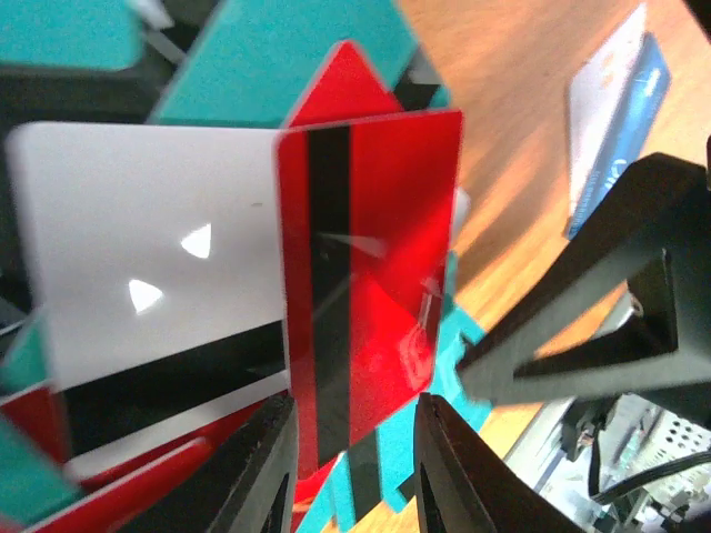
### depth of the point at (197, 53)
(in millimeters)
60 mm

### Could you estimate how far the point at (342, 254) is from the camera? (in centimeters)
9.1 cm

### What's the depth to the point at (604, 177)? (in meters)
0.192 m

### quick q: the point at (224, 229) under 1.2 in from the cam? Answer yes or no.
No

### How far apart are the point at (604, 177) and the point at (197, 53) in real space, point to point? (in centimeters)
18.8 cm

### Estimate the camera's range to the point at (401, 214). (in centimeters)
10.0 cm

